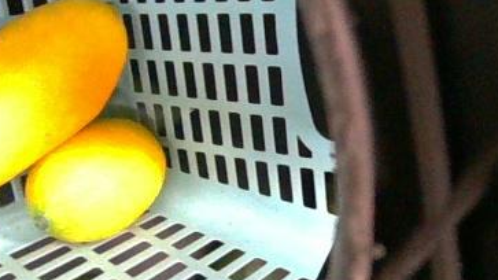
How much is the width of the lemon at (98, 179) (cm)?
=> 7.0 cm.
How far are the lemon at (98, 179) and the mango at (15, 117) from each other (cm)?
=> 5.4 cm.
Guess how far the mango at (15, 117) is from the lens. Report lengths in cm.
=> 23.6 cm.
What's the camera depth reading for the lemon at (98, 179) (cm)?
=> 27.6 cm.
